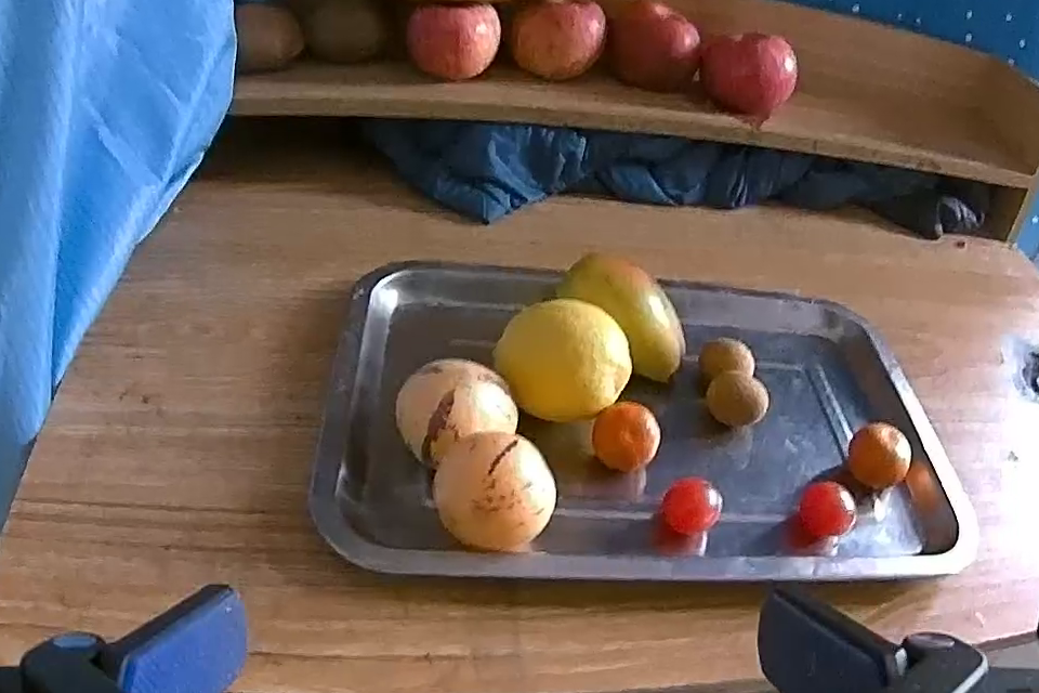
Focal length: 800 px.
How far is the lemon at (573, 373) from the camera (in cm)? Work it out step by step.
Physical span ≈ 5.6 cm
Edges: (533, 305), (596, 412)
Span in the image = √((596 - 533)² + (412 - 305)²) = 124 px
Distance from the camera = focal length × physical span / span in the image = 800 × 5.6 / 124 = 36.1 cm
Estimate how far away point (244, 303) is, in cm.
42.6
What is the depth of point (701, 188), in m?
0.557
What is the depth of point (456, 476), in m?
0.298
